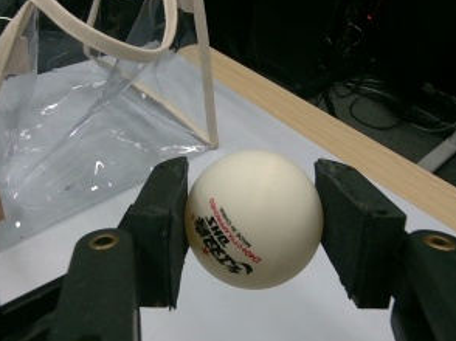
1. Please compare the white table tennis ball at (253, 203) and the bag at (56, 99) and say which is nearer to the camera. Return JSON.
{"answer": "white table tennis ball"}
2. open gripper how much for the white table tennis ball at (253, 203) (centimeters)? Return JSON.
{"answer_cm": 3.6}
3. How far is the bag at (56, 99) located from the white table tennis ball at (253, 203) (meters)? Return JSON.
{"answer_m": 0.432}
